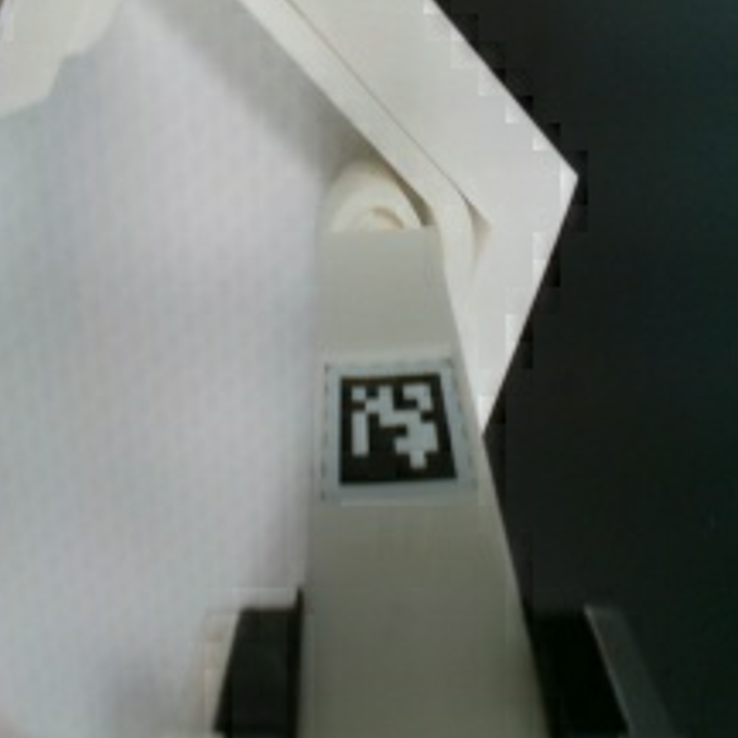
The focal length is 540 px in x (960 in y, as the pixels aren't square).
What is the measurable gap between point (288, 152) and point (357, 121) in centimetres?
3.4

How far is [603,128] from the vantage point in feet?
0.62

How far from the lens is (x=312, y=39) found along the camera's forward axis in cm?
14.3

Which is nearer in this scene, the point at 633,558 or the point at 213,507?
the point at 213,507

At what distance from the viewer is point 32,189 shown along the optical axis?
0.550ft

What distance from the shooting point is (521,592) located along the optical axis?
0.22 m

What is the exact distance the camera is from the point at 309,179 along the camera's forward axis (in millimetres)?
177

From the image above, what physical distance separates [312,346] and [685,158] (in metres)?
0.14

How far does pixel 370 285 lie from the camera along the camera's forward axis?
0.11 m

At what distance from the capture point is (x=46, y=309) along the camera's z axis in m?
0.17

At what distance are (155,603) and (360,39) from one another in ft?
0.45

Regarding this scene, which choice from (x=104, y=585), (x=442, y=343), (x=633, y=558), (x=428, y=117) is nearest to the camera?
(x=442, y=343)

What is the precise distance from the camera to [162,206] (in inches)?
6.83

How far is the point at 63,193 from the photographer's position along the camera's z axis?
0.17 m

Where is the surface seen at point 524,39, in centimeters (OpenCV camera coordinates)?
(5.2, -6.2, 17.9)

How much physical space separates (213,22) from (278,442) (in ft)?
0.27

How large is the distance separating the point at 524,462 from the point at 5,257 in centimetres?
18.4

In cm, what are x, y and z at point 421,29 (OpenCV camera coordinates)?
(1.4, -5.2, 14.6)

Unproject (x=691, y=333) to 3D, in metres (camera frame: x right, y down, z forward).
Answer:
(0.126, -0.008, 0.209)

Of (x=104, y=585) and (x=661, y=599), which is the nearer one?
(x=104, y=585)

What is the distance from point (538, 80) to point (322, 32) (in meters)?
0.08

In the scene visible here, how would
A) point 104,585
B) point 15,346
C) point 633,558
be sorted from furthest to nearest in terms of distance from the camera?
1. point 633,558
2. point 104,585
3. point 15,346

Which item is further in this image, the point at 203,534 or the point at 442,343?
the point at 203,534
